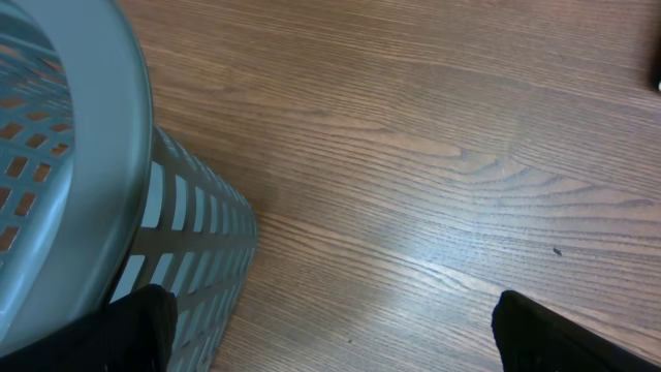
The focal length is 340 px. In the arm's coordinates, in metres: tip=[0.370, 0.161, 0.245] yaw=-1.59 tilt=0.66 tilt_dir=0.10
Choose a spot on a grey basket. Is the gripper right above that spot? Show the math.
Grey basket: at (108, 192)
Spot straight below the gripper: (352, 268)
Gap right in the picture ≈ -0.051 m
Gap up in the picture ≈ 0.028 m
Picture right, in the arm's axes = (cos(yaw), sin(yaw)) = (cos(-1.59), sin(-1.59)) = (-0.019, -1.000)
Picture up, in the arm's axes = (-sin(yaw), cos(yaw)) = (1.000, -0.019)
Move = gap right · picture right + gap up · picture up = -0.051 · (-0.019, -1.000) + 0.028 · (1.000, -0.019) = (0.029, 0.050) m
Goal = tip + move = (0.370, 0.161) + (0.029, 0.050) = (0.399, 0.211) m
Distance to move = √(0.029² + 0.050²) = 0.058 m
Lined up (within 0.02 m)? 0.058 ≥ 0.02, so no
